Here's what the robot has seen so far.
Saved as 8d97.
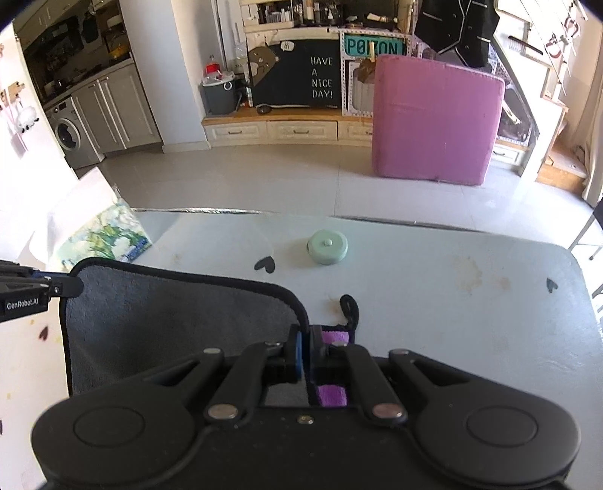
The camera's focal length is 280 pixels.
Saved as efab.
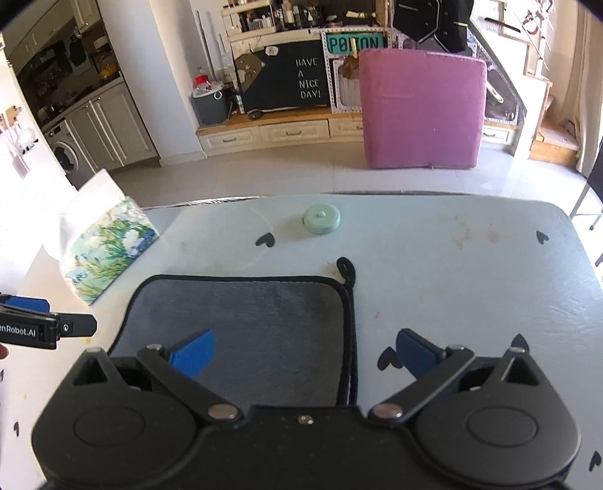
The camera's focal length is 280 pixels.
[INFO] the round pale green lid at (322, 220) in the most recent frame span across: 2.1 inches
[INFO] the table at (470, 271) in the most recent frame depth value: 12.1 inches
